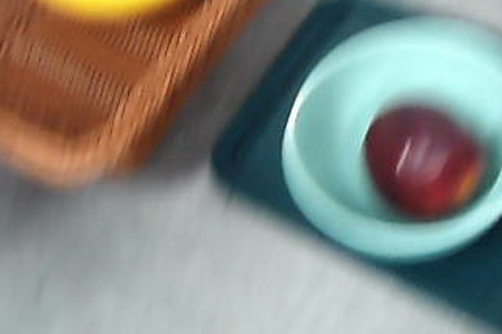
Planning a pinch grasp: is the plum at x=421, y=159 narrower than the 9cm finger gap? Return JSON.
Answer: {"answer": true}
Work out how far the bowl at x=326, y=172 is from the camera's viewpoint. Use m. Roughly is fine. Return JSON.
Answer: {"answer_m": 0.36}
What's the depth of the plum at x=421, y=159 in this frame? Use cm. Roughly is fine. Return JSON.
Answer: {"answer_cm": 34}
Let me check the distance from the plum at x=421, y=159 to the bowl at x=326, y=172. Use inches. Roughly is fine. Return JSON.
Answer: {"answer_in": 2}
